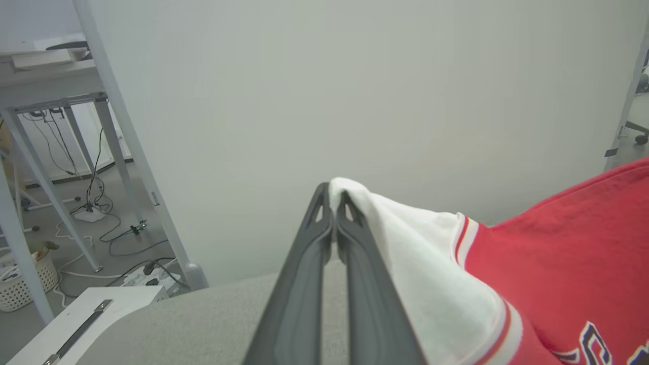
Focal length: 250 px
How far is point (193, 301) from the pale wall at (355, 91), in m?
0.482m
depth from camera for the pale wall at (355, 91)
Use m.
0.514m
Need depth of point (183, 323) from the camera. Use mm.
344mm
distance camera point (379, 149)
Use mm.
571mm
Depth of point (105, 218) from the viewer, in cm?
152.6cm
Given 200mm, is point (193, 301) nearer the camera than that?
no
